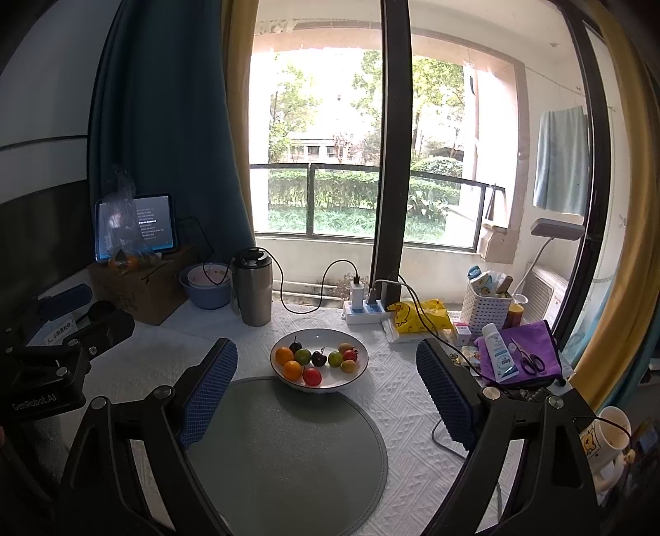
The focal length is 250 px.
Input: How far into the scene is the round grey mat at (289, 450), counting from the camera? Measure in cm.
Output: 28.3 centimeters
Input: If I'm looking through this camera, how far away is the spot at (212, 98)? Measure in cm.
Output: 41.3 centimeters
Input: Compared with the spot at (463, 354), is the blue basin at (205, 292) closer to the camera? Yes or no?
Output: no
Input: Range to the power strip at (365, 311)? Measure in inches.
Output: 23.5 inches
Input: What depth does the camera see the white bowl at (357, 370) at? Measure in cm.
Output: 43.0 centimeters
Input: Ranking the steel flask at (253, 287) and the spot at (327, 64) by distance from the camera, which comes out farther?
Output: the spot at (327, 64)
